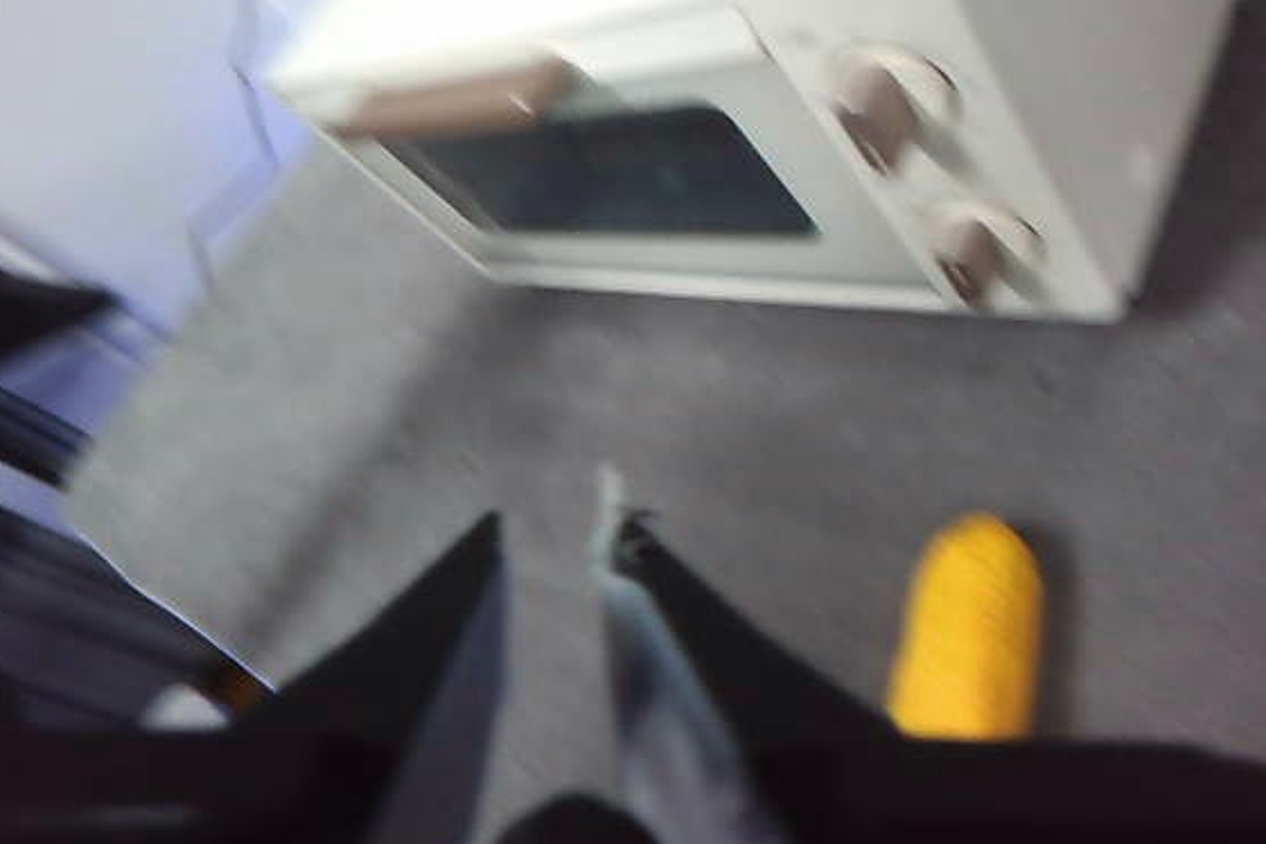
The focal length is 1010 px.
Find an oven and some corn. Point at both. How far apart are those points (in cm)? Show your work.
Oven: pixel (770, 71), depth: about 31.4 cm
Corn: pixel (969, 623), depth: about 32.4 cm
Offset across the image: about 18.5 cm
Depth offset = 32.4 - 31.4 = 1.0 cm
Distance = sqrt(offset across the image^2 + depth offset^2) = sqrt(18.5^2 + 1.0^2) = 18.5 cm
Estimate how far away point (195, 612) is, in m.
0.647
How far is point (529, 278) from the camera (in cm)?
59.3
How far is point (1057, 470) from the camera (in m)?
0.365
